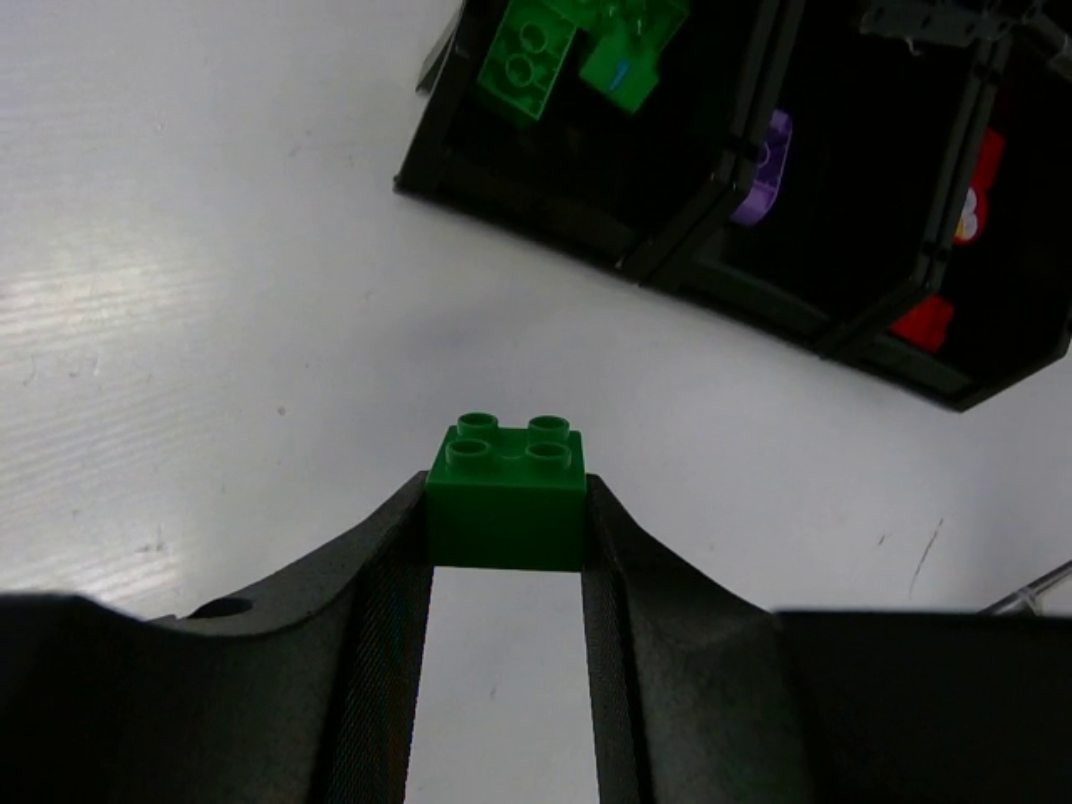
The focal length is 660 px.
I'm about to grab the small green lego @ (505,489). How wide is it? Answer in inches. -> about 1.2 in
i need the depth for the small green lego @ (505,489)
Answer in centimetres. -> about 12.8 cm
